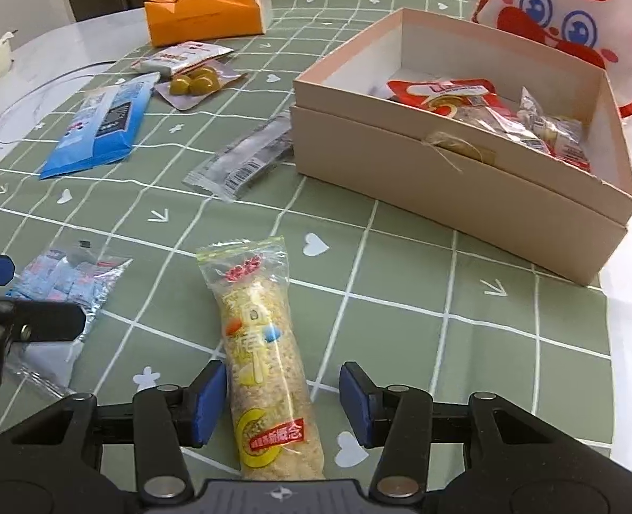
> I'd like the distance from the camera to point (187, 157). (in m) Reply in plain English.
Point (187, 157) appears at a camera distance of 0.270 m.
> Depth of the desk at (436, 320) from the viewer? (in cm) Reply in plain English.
The depth of the desk at (436, 320) is 17.9 cm.
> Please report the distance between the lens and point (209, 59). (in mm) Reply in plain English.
Point (209, 59) lies at roughly 377 mm from the camera.
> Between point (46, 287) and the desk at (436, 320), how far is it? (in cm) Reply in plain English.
The Euclidean distance from the desk at (436, 320) to point (46, 287) measures 21.3 cm.
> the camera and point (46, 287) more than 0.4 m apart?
no
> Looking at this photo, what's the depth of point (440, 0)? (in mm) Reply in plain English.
From the viewpoint of this photo, point (440, 0) is 465 mm away.
